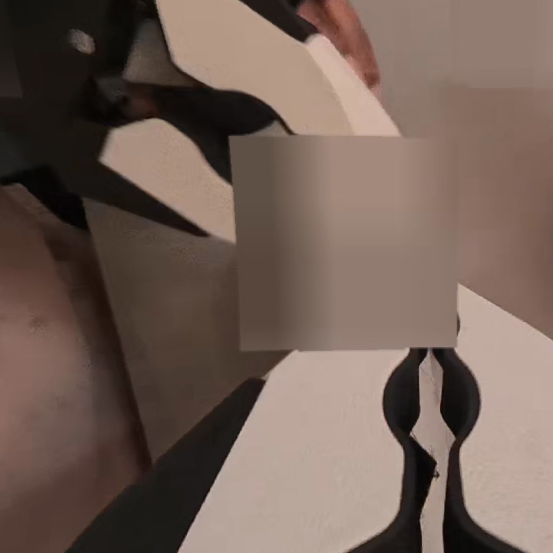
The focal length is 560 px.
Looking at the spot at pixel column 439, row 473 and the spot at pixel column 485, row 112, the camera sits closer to the spot at pixel column 439, row 473.
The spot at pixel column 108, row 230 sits 456 mm from the camera.
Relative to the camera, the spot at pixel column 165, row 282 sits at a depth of 437 mm.
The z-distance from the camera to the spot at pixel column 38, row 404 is 343 mm.
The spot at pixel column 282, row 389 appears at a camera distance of 95 mm.
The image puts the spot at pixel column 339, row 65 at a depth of 172 mm.
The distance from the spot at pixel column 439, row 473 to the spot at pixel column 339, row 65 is 284 mm.
